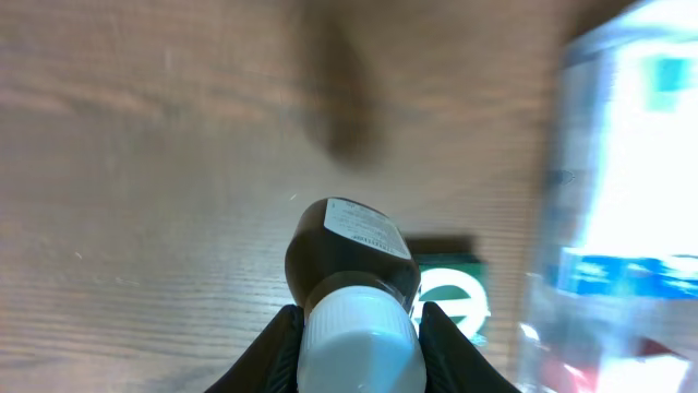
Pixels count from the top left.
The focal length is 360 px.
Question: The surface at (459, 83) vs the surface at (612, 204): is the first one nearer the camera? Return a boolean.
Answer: false

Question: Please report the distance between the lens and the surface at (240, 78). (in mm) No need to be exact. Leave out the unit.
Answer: 240

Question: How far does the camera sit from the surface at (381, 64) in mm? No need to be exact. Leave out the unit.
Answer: 244

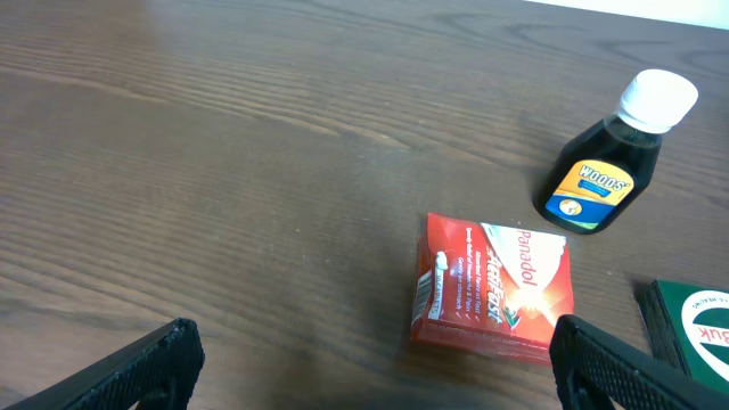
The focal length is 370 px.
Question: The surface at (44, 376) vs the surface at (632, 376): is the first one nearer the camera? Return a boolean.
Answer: false

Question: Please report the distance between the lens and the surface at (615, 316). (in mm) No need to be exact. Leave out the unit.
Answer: 226

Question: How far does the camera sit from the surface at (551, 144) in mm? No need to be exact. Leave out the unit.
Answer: 322

